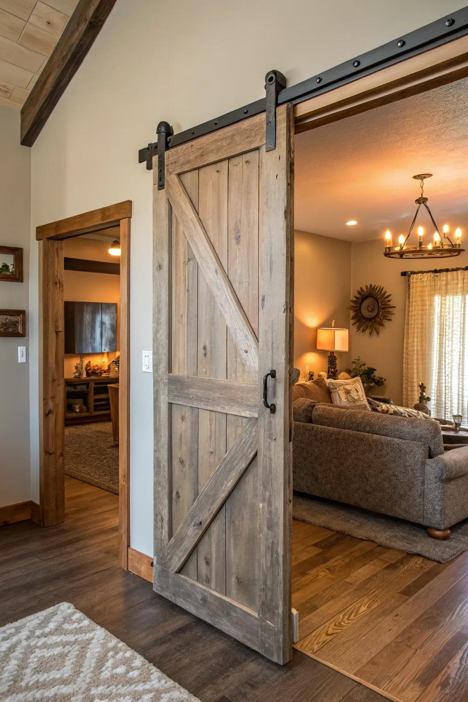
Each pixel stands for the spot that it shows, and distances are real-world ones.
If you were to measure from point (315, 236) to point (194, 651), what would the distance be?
5.80 meters

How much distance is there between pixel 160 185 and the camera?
100 inches

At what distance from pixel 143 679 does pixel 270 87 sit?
2390 millimetres

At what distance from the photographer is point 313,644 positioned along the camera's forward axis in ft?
7.22

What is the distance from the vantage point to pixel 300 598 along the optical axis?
2611 mm

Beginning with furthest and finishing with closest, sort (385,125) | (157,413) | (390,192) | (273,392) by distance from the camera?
(390,192) > (385,125) > (157,413) > (273,392)

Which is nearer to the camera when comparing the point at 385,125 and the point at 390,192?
the point at 385,125

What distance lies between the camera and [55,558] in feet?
10.0

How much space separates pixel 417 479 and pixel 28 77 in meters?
3.83

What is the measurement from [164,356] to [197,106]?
4.09 ft

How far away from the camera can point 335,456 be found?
3.86 meters

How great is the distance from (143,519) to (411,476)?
72.6 inches

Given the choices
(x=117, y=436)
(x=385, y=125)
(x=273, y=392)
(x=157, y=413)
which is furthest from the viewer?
(x=117, y=436)

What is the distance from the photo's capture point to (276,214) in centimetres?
200

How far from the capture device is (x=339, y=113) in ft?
6.32

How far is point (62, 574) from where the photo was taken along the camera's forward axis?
2.84m

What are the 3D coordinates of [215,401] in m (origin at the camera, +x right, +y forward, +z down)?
(-0.09, 2.30, 0.23)

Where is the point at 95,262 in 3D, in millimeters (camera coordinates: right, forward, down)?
(-2248, 8062, -1433)

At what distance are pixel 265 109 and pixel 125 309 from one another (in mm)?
1355

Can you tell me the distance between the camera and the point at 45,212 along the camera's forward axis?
140 inches

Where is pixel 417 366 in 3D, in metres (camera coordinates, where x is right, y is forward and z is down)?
(2.56, 6.94, 0.22)

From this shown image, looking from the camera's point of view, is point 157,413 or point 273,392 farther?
point 157,413

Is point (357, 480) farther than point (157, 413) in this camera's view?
Yes
